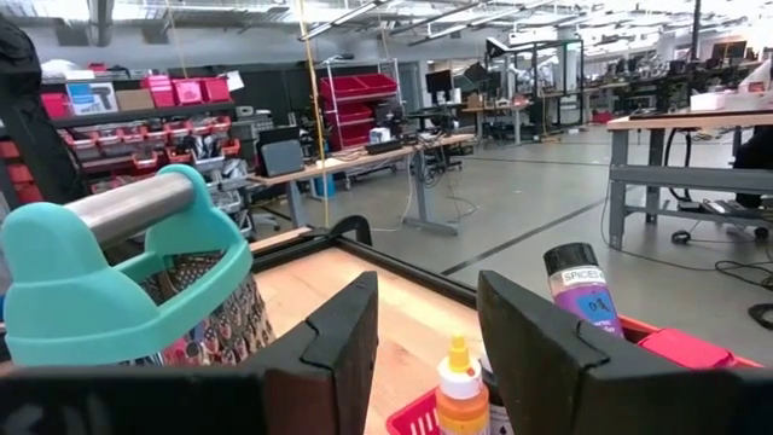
approach-axis distance from the fingertips to the dark-capped spice bottle at [580, 288]:
19.5 cm
L/R offset from the jaws to the dark-capped spice bottle at [580, 288]:
15.3 cm to the right
the orange nozzle at [460, 393] left or right of hand:
right
fingertips to the orange nozzle at [460, 393] along approach axis:
9.2 cm
